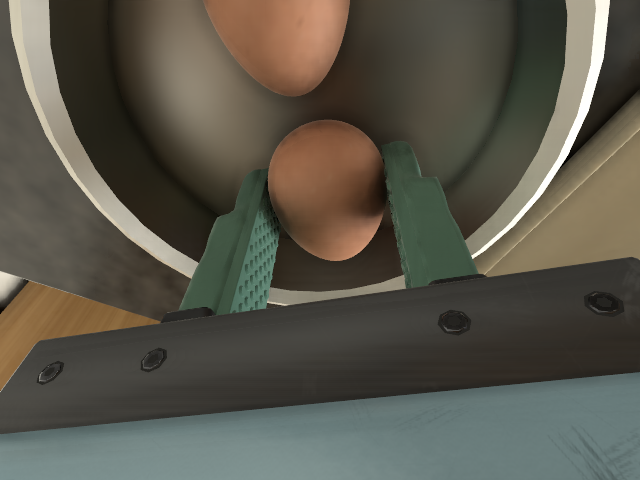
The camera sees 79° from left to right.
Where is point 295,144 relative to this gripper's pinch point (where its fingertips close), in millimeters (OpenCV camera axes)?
(-12, -7, -27)

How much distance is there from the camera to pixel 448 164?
16.6cm

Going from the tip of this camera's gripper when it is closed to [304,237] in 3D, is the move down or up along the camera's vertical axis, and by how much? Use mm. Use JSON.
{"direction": "down", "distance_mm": 23}

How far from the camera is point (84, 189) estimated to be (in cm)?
13.6

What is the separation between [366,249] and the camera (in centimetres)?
18.2

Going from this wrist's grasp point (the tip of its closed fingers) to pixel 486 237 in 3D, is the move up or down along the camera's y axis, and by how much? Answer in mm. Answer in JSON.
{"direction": "down", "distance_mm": 23}

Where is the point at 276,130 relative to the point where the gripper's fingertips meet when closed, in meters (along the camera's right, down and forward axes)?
(-0.022, -0.021, 0.008)

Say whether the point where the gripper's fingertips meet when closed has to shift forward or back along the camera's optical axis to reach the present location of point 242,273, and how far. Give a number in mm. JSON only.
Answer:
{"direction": "back", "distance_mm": 48}

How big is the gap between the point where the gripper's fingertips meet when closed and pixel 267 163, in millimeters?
33

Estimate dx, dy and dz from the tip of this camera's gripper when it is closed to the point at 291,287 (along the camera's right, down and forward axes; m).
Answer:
(-0.016, 0.045, 0.018)

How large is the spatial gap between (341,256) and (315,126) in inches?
1.87

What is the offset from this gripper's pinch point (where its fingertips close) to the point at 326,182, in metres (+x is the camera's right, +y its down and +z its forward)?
(-0.002, 0.006, -0.032)

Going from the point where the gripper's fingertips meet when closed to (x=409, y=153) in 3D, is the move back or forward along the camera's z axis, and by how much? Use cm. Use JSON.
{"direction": "back", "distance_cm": 2.0}

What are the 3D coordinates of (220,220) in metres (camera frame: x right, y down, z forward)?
(-0.032, -0.006, 0.124)

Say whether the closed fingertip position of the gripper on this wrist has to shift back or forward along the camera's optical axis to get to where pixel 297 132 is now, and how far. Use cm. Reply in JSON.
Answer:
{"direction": "back", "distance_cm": 2.3}

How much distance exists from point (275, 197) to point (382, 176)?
3.7 centimetres

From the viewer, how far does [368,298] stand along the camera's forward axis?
0.066 m

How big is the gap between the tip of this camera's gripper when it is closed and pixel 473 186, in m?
0.060

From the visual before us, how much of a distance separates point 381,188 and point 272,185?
0.037 metres

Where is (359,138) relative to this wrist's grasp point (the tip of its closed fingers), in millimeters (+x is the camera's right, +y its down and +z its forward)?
(9, -9, -25)
